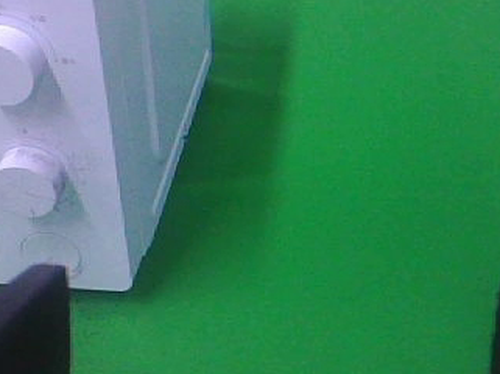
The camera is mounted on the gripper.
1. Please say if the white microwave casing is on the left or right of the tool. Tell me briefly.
Left, that's it.
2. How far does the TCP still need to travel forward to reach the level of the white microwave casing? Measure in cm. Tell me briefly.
Around 26.8 centimeters to go.
